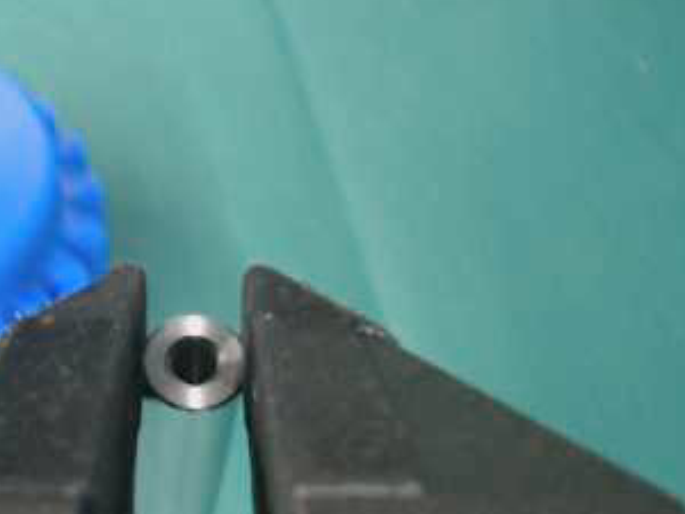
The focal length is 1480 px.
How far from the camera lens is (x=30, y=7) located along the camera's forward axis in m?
0.327

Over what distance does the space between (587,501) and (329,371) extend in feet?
0.094

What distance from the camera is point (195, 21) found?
329mm

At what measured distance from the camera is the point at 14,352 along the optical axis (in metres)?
0.121

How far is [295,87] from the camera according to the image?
322 mm

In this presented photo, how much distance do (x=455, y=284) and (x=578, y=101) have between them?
2.18 inches

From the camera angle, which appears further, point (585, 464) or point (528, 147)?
point (528, 147)

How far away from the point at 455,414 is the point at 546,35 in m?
0.237

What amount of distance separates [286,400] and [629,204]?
0.690ft

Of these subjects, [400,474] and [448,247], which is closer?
[400,474]

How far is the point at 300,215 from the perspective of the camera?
0.305 m

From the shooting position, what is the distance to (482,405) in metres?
0.113

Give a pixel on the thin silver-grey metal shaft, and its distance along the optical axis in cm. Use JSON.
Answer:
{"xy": [195, 366], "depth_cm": 14.6}

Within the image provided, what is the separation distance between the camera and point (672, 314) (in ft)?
0.991

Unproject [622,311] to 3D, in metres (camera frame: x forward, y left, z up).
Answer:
(0.301, -0.055, -0.011)

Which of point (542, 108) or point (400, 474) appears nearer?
point (400, 474)

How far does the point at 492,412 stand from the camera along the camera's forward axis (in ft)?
0.368

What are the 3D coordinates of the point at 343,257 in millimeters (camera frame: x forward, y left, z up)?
(301, 0, 0)
